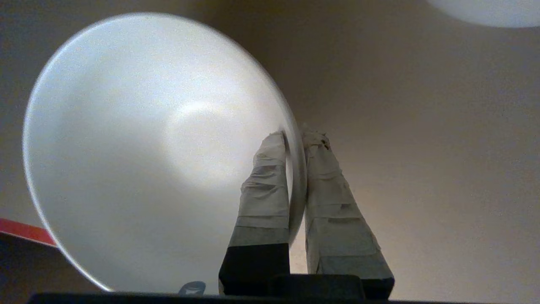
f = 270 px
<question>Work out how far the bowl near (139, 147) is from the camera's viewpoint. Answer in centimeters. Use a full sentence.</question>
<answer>From the viewpoint of this photo, the bowl near (139, 147) is 19.7 cm away.</answer>
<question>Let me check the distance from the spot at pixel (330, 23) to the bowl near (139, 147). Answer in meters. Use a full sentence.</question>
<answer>In the real scene, the spot at pixel (330, 23) and the bowl near (139, 147) are separated by 0.163 m, point to point.</answer>
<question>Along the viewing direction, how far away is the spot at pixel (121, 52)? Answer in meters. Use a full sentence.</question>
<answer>Along the camera's viewing axis, the spot at pixel (121, 52) is 0.155 m out.</answer>
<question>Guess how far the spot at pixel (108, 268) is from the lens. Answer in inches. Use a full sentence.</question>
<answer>Relative to the camera, the spot at pixel (108, 268) sits at a depth of 6.6 in.</answer>
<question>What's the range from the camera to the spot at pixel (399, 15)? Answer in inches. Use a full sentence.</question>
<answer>The spot at pixel (399, 15) is at a depth of 7.6 in.</answer>
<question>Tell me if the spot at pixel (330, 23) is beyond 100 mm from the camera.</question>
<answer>Yep.</answer>
